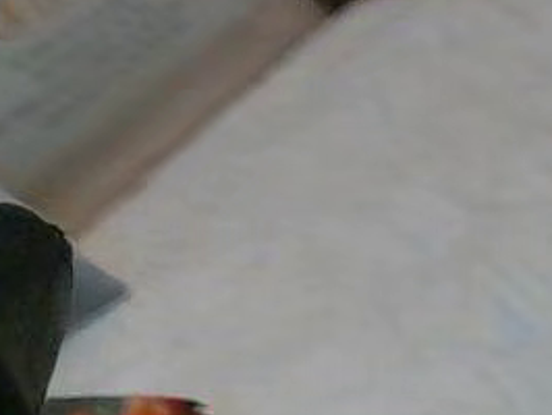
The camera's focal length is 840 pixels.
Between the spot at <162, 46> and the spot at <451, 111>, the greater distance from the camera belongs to the spot at <162, 46>.
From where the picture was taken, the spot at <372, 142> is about 72 cm away.
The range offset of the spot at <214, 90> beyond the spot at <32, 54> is 15 cm.
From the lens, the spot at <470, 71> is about 78 cm away.
